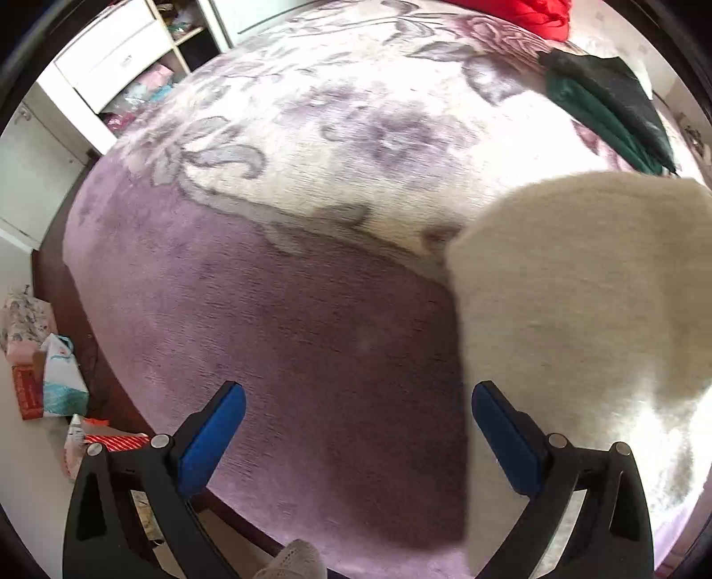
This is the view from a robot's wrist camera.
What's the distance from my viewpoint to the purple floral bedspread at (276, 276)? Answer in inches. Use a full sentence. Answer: The z-distance from the camera to the purple floral bedspread at (276, 276) is 9.2 inches.
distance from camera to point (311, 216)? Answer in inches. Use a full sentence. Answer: The distance from the camera to point (311, 216) is 9.7 inches.
